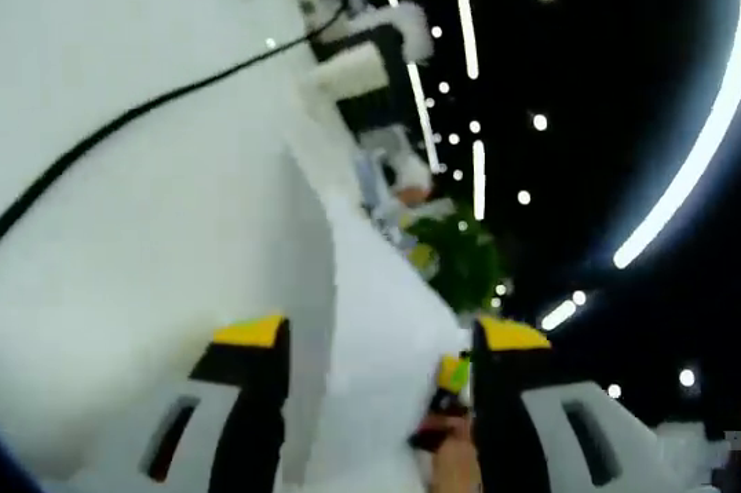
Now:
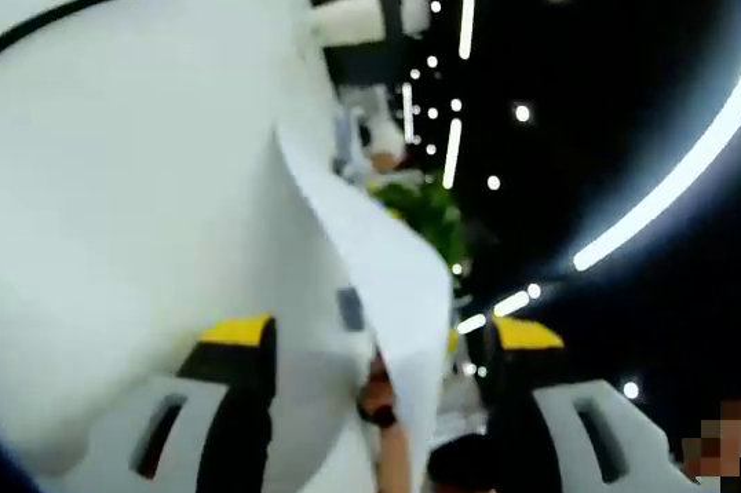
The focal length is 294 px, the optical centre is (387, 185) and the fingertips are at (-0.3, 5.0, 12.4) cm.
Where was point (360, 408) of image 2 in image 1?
[411, 437]
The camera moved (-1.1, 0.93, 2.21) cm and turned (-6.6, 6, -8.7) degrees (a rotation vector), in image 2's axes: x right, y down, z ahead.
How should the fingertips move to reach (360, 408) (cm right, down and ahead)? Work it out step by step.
In image 1: (411, 437)
Lens distortion: too large to triangulate
Estimated depth ≈ 27.8 cm
Right of the camera ≈ -3.2 cm
Down from the camera ≈ 26.8 cm
From the fingertips = (right, down, depth) - fingertips = (-3.2, 26.8, 27.8) - (-0.3, 5.0, 12.4) = (-2.9, 21.8, 15.4) cm
Between the fingers? no
